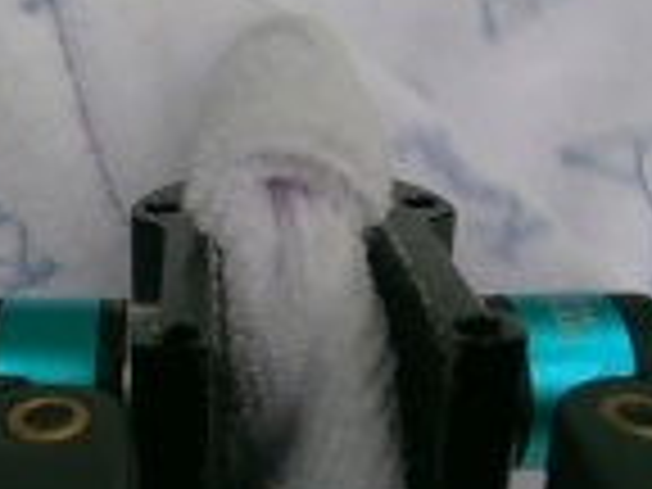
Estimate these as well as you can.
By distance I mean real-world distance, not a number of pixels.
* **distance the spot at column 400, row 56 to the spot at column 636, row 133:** 4.2 cm
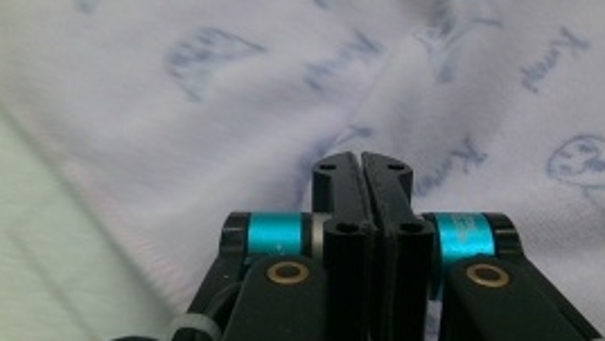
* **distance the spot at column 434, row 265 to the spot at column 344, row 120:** 6.3 cm
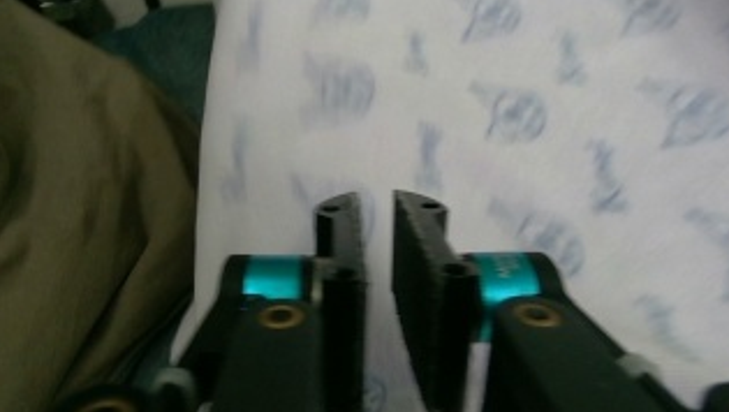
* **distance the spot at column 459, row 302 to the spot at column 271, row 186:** 9.5 cm
